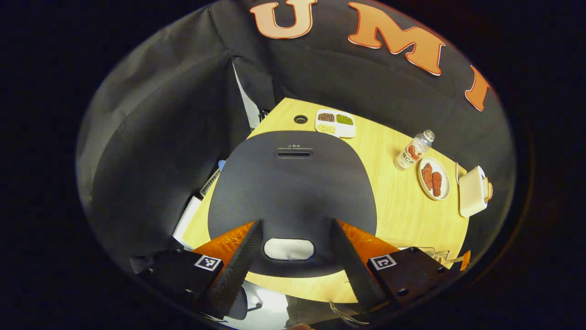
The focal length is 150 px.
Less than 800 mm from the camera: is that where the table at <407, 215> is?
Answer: yes
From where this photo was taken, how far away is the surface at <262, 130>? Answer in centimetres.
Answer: Close to 56.1 cm.
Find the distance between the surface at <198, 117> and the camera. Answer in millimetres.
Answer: Close to 654 mm.
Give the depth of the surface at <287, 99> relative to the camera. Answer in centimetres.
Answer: It's 68.1 cm away.
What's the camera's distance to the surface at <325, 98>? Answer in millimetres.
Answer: Maybe 649 mm.
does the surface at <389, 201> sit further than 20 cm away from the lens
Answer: yes
